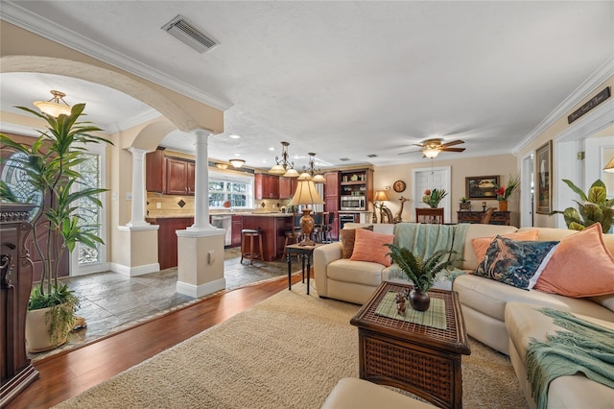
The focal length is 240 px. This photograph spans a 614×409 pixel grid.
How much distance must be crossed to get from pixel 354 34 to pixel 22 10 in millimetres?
2282

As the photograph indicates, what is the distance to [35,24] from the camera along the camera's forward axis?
5.64 feet

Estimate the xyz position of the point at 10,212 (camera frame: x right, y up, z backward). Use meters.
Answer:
(-1.83, -0.05, -1.50)

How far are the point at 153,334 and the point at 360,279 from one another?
2.04 metres

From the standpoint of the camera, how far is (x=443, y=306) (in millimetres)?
1521

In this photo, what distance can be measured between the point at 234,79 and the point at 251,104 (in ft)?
2.06

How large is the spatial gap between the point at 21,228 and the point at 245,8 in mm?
2064

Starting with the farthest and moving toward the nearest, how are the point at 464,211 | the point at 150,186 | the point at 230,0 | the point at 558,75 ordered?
the point at 464,211, the point at 150,186, the point at 558,75, the point at 230,0

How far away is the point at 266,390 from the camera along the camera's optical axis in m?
1.48

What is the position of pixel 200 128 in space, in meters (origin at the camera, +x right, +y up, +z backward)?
(-1.31, 0.93, -2.97)

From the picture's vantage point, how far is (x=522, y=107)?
3.30 m

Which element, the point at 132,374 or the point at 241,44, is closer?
the point at 132,374

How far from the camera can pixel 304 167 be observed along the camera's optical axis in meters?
7.98

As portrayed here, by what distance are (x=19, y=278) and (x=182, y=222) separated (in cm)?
331

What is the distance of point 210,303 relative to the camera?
2.83 metres

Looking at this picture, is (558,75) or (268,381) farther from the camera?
(558,75)

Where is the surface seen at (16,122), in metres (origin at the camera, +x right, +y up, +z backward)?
(-4.11, 1.16, -3.43)

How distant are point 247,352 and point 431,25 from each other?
9.20ft

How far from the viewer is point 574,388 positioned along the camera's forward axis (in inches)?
34.4

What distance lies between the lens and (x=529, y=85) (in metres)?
2.72

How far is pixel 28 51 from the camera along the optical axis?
1733 millimetres

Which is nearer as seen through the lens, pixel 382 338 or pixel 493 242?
pixel 382 338

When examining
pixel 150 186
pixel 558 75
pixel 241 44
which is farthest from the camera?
pixel 150 186
